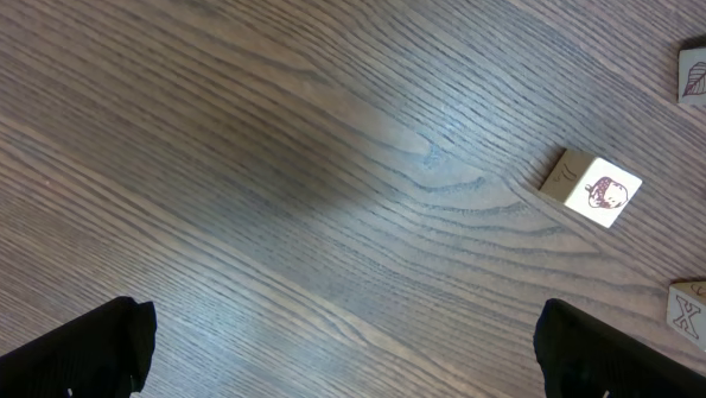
Side of the face drawing at column 609, row 196 with respect to the end effector: left or right?
A: right
B: left
A
To center the gripper's aim on the cream picture cube at column 688, row 87, which vertical direction in the camera picture?
A: up
B: down
A
Is the cream picture cube at column 688, row 87 left or right of the robot hand?
A: left
B: right
B
Would the gripper still be short of the face drawing at column 609, row 196 after advancing 5.7 cm in the direction it points?
A: No
B: Yes
B
i need the depth for the cream picture cube at column 688, row 87
A: 21.3 cm
B: 6.3 cm
C: 9.5 cm
D: 14.2 cm
A
